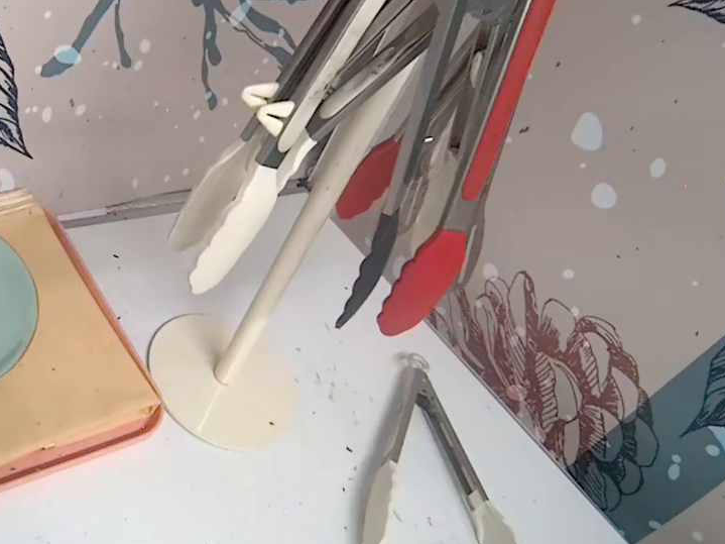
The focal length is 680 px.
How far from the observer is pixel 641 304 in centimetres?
77.8

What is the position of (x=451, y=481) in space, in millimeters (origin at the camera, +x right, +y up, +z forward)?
(68, -177, 669)

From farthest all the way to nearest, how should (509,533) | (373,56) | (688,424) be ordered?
(688,424), (509,533), (373,56)

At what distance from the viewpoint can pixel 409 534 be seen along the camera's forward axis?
0.60 meters

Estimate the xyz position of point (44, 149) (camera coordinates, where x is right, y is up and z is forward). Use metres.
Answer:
(-0.318, 0.117, 0.629)

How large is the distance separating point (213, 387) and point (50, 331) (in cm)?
14.9

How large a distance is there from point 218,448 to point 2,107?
1.153ft

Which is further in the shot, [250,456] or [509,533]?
[509,533]

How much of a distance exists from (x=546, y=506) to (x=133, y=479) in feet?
1.32

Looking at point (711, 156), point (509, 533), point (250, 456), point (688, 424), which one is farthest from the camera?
point (688, 424)

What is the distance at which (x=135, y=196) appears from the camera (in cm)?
75.5

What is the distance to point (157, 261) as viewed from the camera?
669 mm

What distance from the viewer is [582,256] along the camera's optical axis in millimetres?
804

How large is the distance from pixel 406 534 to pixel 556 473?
0.21 m

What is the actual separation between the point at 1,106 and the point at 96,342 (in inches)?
9.03

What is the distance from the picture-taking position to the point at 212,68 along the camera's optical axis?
0.74 metres

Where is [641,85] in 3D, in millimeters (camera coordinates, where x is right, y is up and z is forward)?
(240, 163, 742)

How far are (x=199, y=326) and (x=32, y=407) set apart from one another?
193mm

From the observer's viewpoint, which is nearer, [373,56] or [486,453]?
[373,56]

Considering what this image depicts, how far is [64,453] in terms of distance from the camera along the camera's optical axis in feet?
1.52

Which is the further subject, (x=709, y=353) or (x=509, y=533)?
(x=709, y=353)

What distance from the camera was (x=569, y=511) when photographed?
727 millimetres

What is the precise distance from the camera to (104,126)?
0.67 m
